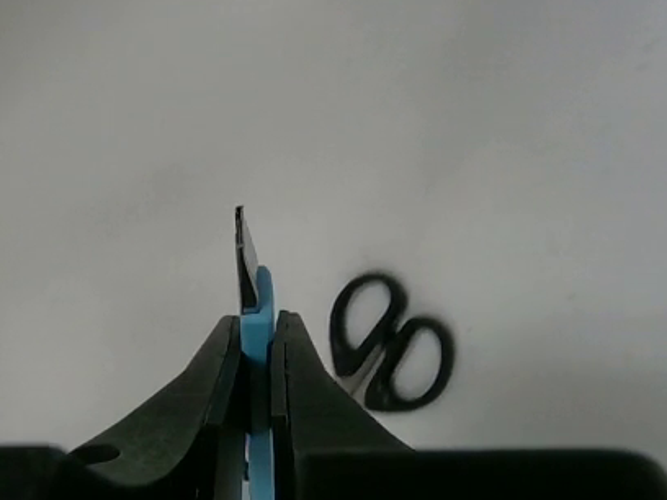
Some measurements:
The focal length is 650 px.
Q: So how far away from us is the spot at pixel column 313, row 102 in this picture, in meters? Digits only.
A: 0.311
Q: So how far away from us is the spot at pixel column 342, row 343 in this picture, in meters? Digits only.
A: 0.313
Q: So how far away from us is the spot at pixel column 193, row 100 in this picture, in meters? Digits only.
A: 0.367
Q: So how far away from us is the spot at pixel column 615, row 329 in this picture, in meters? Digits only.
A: 0.237
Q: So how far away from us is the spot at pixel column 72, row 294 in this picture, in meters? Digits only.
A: 0.489
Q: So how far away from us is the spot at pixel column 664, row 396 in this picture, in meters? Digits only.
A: 0.229
